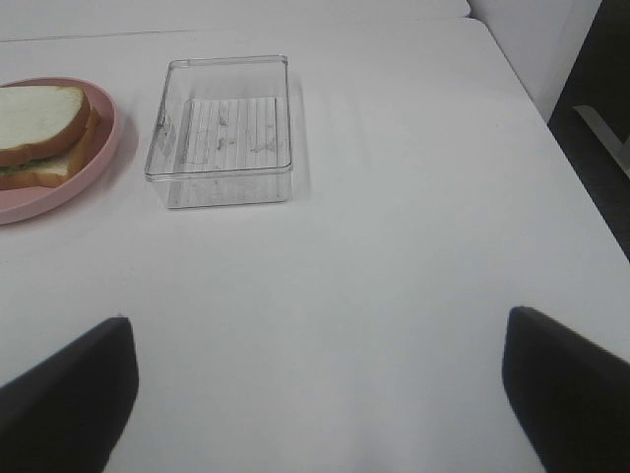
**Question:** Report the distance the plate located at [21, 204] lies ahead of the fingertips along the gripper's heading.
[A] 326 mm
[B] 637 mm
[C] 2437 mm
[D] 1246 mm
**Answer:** A

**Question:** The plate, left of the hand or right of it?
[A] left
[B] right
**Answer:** A

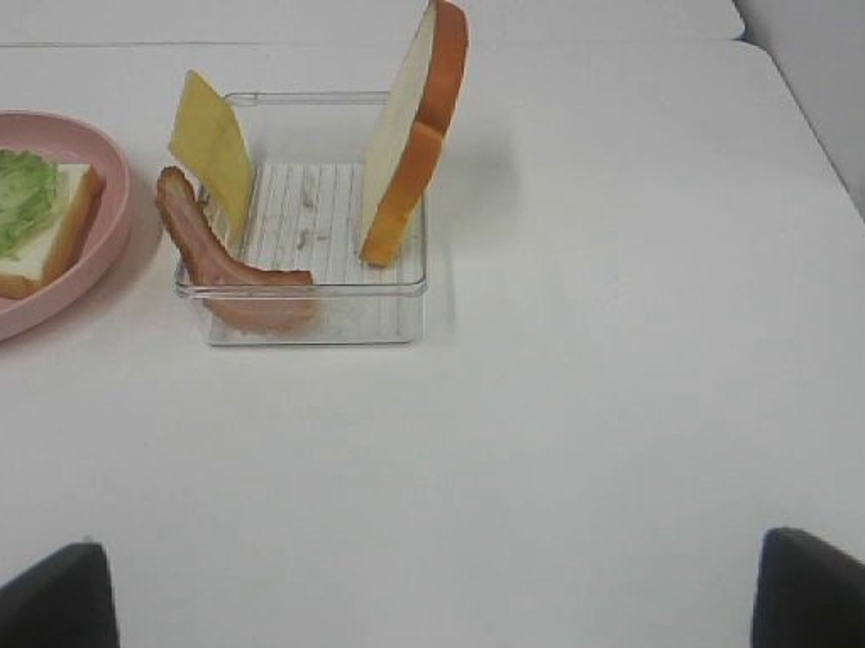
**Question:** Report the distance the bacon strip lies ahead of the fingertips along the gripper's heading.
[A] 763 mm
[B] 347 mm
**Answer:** B

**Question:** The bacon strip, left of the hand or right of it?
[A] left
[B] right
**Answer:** A

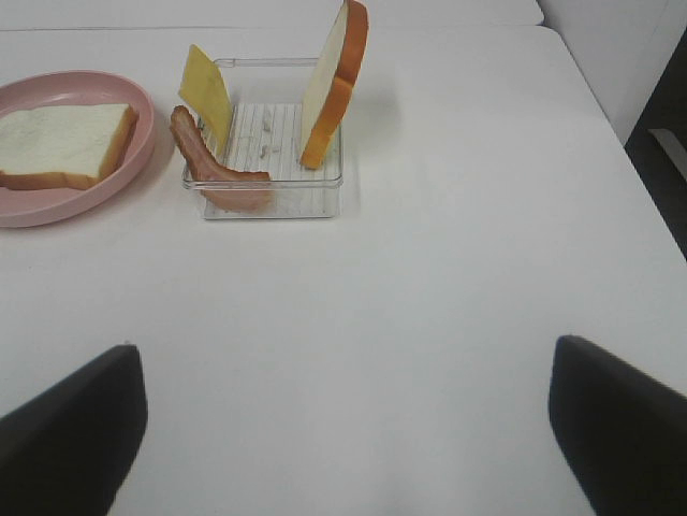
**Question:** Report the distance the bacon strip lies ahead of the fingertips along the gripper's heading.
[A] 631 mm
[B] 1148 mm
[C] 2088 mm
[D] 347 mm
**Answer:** D

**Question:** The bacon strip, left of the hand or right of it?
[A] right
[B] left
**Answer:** B

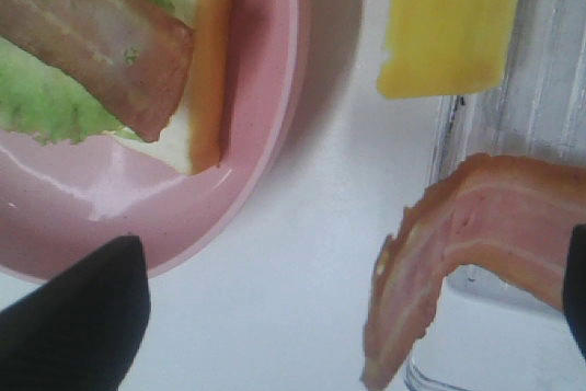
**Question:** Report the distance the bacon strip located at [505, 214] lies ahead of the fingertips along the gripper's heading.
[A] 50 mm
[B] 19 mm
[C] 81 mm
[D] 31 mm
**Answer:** A

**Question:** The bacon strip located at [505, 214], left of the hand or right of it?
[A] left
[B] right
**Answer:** B

